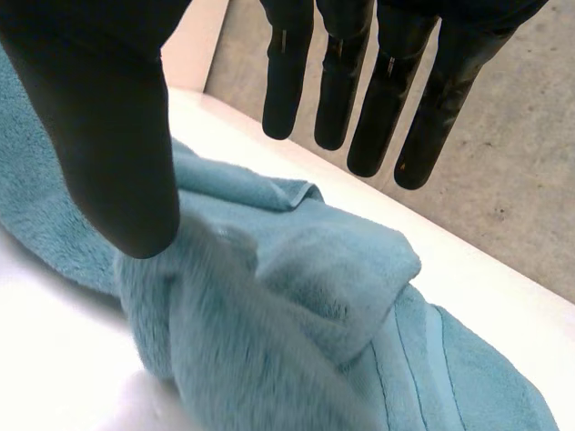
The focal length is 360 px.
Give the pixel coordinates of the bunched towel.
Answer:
(297, 308)

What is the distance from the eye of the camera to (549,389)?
1.250 ft

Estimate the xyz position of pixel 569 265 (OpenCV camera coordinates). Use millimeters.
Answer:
(449, 79, 569)

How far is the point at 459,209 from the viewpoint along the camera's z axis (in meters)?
0.653

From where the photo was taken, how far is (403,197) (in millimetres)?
710

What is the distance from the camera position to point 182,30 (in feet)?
2.779

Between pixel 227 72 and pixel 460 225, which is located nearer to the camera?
pixel 460 225

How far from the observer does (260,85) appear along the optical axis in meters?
0.886

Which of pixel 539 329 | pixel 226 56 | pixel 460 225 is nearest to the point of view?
pixel 539 329

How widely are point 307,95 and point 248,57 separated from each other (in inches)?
8.31

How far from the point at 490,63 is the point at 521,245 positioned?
1.024 feet

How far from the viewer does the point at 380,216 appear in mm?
607

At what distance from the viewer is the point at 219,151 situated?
61.7 cm

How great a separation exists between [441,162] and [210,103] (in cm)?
57.2

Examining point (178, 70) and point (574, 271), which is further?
point (178, 70)

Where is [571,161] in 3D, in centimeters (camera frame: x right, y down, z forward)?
(44.0, -8.4, 55.1)

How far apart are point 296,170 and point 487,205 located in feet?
1.125

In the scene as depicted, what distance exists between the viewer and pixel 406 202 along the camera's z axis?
0.707 metres
